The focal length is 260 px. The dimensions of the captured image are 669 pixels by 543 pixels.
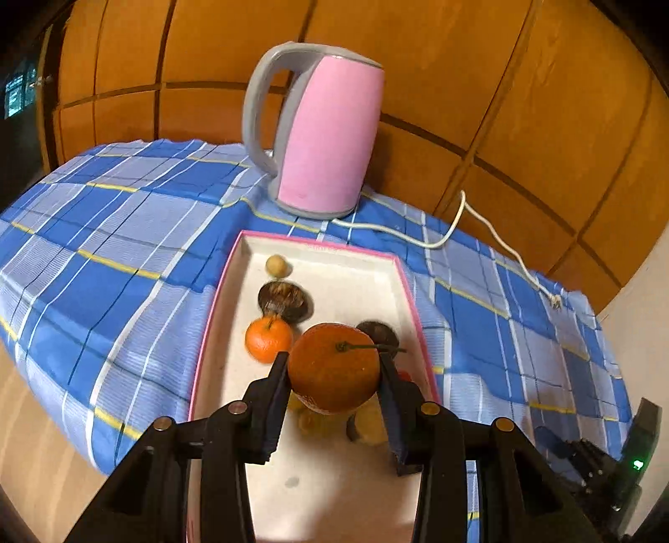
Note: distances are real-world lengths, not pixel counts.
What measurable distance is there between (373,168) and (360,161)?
178 millimetres

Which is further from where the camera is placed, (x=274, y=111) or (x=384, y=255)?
(x=274, y=111)

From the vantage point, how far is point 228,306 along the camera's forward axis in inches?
8.83

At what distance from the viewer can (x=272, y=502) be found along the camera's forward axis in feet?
0.429

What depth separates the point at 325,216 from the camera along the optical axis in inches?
14.17

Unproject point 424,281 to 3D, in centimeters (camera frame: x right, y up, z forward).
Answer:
(12.5, 1.3, 33.4)

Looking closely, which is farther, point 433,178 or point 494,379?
point 433,178

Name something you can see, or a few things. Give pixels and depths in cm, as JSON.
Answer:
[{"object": "pink-rimmed white tray", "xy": [334, 272], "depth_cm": 29.8}, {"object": "large orange", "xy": [333, 366], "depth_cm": 9.4}, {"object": "small pale round fruit", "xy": [277, 266], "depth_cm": 25.8}, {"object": "pink electric kettle", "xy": [321, 142], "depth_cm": 27.9}]

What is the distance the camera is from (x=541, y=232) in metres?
0.454

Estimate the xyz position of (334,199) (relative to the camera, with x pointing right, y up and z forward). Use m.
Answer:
(0.004, 0.129, 0.345)

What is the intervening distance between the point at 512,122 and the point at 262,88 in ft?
1.481

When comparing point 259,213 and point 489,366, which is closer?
point 489,366

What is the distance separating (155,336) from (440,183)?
1.766ft

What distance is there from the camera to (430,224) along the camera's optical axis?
1.521 feet

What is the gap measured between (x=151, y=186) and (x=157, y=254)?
192mm

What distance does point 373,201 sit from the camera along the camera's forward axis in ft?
1.447

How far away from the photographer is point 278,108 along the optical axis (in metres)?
0.430

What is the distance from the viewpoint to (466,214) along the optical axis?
489mm
